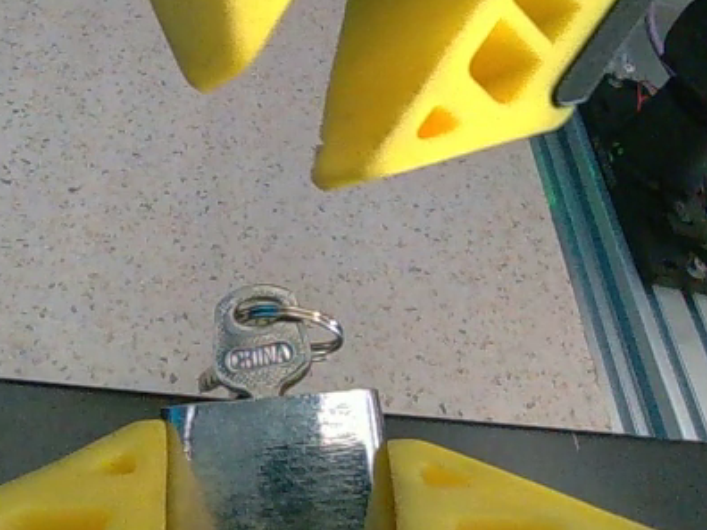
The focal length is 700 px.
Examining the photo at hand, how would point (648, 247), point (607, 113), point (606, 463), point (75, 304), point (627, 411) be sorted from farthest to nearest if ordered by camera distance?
point (607, 113) > point (648, 247) > point (627, 411) > point (75, 304) > point (606, 463)

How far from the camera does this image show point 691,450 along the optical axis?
0.476ft

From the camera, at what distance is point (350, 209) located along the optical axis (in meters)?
0.399

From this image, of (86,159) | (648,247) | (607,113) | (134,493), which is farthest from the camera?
(607,113)

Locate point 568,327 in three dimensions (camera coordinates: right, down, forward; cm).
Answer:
(12.0, 3.5, 41.1)

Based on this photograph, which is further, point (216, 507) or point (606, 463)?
point (606, 463)

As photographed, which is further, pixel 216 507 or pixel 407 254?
pixel 407 254

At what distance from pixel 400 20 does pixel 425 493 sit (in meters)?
0.079

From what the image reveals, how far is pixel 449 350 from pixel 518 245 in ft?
0.327

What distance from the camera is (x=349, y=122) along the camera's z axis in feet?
0.367

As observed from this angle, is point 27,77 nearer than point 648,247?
Yes

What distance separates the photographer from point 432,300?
1.259 feet

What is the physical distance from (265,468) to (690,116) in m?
0.449

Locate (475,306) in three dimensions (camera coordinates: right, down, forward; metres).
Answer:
(0.066, 0.022, 0.394)

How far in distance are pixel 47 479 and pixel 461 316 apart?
32.4cm

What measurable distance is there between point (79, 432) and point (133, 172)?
0.271 m

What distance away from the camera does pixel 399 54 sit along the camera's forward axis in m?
0.112

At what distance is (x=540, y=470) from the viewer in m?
0.131

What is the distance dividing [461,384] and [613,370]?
103 millimetres

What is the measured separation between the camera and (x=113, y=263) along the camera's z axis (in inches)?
12.62

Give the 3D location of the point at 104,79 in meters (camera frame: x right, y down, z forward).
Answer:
(-0.143, -0.107, 0.382)

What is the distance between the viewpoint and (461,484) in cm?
8.0

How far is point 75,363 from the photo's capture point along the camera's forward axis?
0.288 metres
